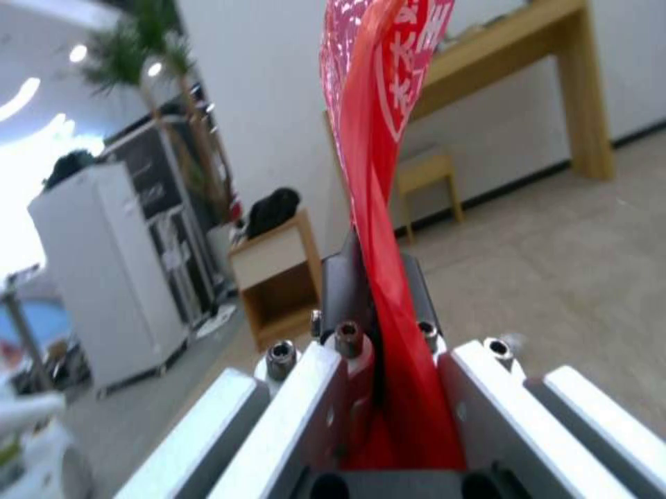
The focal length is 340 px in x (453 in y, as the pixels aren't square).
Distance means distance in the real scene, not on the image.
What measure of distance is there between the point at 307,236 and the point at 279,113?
40.20 inches

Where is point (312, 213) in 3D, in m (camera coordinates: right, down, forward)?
(-0.159, -0.194, 2.477)

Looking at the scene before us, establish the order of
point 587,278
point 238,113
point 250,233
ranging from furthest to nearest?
point 238,113, point 250,233, point 587,278

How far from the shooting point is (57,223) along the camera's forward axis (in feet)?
6.357

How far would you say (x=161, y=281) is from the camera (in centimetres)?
222.1

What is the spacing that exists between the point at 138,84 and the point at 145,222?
1048 mm

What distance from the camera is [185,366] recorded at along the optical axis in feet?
6.594

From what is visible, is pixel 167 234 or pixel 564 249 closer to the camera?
pixel 564 249

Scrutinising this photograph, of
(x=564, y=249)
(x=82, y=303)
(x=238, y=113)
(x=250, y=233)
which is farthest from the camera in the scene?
(x=238, y=113)

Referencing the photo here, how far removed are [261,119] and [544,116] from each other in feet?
6.183

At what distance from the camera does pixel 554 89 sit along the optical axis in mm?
2068

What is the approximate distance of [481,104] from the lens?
7.095 feet

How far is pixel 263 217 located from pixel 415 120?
1188 mm

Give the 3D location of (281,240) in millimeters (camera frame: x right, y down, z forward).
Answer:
(-253, -29, 1613)

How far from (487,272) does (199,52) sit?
224.7 centimetres

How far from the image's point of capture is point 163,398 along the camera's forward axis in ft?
5.820

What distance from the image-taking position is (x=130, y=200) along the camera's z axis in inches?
83.08

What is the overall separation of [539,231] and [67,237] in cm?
255.0

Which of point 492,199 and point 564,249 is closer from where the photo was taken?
point 564,249

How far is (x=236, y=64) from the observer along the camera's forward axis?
2404 mm

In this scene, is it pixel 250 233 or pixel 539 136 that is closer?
pixel 250 233

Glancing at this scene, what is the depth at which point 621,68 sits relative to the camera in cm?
195.4

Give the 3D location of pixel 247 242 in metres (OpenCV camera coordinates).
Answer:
(-0.420, -0.022, 1.627)
